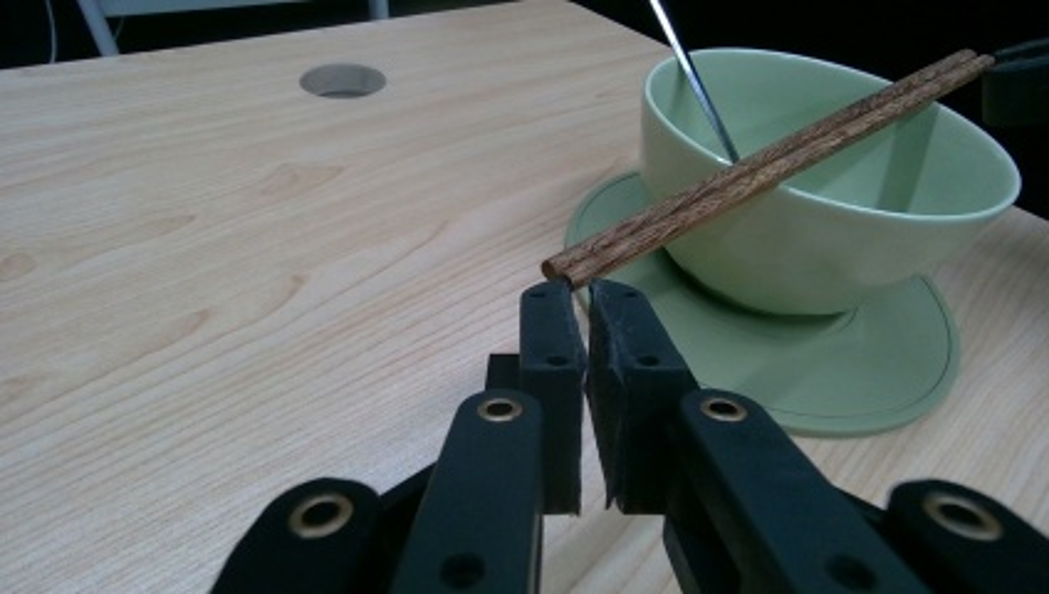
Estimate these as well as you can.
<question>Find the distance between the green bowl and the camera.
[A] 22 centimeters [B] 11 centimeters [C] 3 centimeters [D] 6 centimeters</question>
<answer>A</answer>
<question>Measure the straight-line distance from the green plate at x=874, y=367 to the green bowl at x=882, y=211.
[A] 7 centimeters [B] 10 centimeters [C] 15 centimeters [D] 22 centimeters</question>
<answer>A</answer>
